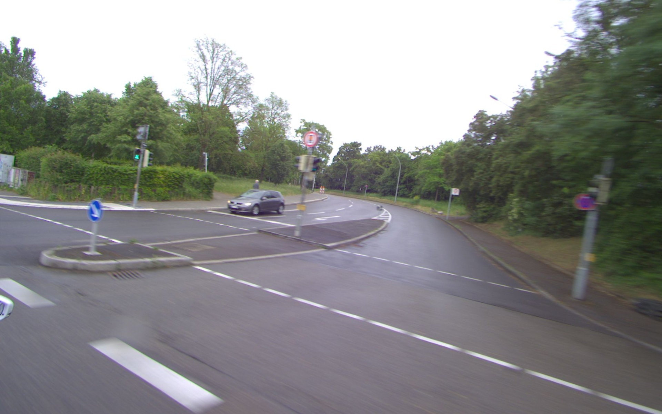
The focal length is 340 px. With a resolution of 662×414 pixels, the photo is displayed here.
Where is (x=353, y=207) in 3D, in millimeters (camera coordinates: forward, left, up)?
(35513, -2155, 857)

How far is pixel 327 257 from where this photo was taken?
34.0ft

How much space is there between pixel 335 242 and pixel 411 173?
50215 millimetres

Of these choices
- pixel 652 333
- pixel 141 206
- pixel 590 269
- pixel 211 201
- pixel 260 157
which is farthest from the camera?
pixel 260 157

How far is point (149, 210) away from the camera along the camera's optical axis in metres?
17.6

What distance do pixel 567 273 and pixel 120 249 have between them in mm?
14065

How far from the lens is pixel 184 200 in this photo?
21731 mm

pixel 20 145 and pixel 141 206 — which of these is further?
pixel 20 145

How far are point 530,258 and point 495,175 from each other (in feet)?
45.5

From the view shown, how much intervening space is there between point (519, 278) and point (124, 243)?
1153 centimetres

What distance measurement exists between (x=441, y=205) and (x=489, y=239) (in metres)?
28.1

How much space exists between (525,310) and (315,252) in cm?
604

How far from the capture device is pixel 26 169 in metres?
22.7

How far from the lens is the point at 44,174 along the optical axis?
19.3 meters

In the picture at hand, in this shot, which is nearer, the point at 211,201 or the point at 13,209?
the point at 13,209

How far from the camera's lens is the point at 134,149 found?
2099 centimetres

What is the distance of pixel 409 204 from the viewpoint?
53.5 metres

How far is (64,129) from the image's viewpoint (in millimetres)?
28576

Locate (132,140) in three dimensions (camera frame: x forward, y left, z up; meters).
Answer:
(21.68, 12.73, 4.66)

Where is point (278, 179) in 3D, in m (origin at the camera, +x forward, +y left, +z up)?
(38.22, 6.12, 3.92)

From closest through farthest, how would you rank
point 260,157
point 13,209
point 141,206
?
point 13,209, point 141,206, point 260,157

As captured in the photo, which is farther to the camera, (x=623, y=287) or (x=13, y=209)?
(x=13, y=209)

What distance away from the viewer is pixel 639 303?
8.44 meters
